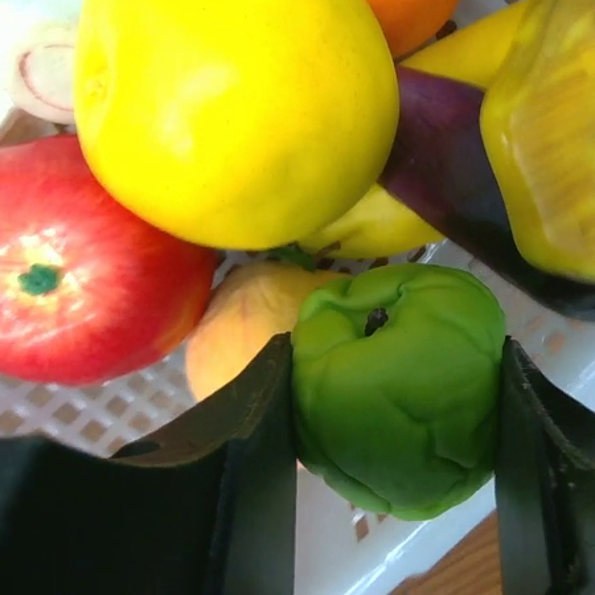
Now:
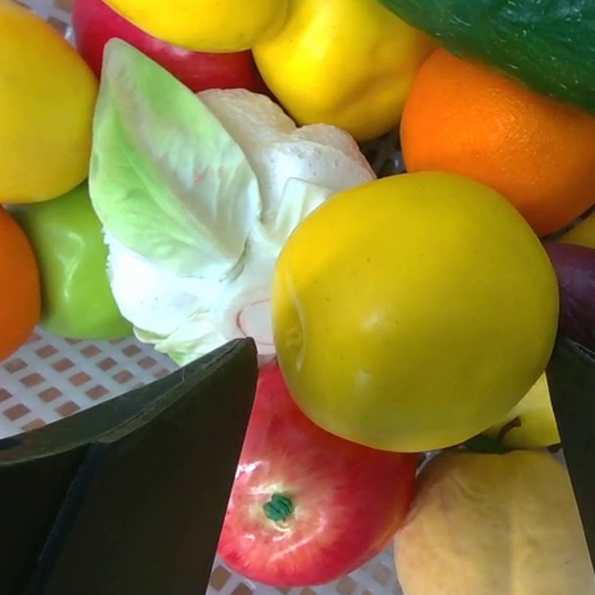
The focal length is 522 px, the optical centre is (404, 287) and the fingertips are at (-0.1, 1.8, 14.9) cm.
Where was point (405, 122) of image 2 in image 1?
out of view
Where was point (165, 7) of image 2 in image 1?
out of view
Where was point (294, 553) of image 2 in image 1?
[53, 335]
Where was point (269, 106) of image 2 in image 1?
out of view
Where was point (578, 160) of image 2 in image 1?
out of view
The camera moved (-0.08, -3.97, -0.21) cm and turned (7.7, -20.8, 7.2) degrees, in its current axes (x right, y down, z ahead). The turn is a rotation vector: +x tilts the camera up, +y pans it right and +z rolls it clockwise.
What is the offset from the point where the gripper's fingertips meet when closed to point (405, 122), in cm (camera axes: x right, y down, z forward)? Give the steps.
Match in image 1: out of view, so can't triangulate
Depth by eye ≈ 17.7 cm
Right of the camera = (x − centre x) × depth / focal length = (405 − 404) × 17.7 / 522 = 0.0 cm
Down from the camera = (y − centre y) × depth / focal length = (122 − 287) × 17.7 / 522 = -5.6 cm
From the fingertips = (right, down, depth) − fingertips = (0.0, -5.6, 17.7) − (-0.1, 1.8, 14.9) = (0.1, -7.4, 2.8) cm
Between the fingers? no
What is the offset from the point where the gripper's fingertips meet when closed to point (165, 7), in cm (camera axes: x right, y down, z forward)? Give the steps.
Match in image 1: out of view, so can't triangulate
Depth by eye ≈ 13.3 cm
Right of the camera = (x − centre x) × depth / focal length = (165 − 404) × 13.3 / 522 = -6.1 cm
Down from the camera = (y − centre y) × depth / focal length = (7 − 287) × 13.3 / 522 = -7.1 cm
From the fingertips = (right, down, depth) − fingertips = (-6.1, -7.1, 13.3) − (-0.1, 1.8, 14.9) = (-6.0, -8.9, -1.6) cm
Between the fingers? no
